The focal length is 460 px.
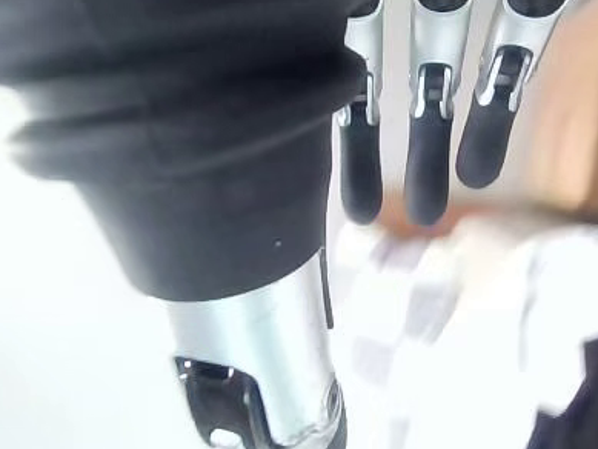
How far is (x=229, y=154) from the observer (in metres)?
0.062

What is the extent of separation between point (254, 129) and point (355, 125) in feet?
0.321

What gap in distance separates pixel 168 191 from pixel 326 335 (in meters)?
0.051

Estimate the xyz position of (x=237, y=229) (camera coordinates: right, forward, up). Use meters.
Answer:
(-0.009, 0.072, -0.001)

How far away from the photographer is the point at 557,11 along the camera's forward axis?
11.4cm

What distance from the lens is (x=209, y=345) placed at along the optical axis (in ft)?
0.296

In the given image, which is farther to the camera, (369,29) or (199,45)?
(369,29)

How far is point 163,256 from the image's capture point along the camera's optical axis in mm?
74

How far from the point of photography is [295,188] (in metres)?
0.073

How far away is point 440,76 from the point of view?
14.3cm

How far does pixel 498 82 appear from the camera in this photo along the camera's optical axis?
13.8cm

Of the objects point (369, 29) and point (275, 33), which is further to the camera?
point (369, 29)

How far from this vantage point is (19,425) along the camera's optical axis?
3.628 ft

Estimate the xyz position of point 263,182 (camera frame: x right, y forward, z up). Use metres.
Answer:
(-0.005, 0.069, 0.006)

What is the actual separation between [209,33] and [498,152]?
13.7 cm

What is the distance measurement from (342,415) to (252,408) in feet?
0.092

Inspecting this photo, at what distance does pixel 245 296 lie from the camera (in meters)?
0.080

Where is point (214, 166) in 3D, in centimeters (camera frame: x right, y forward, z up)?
(-1.1, 6.4, 0.8)

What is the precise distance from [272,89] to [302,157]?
0.044 feet
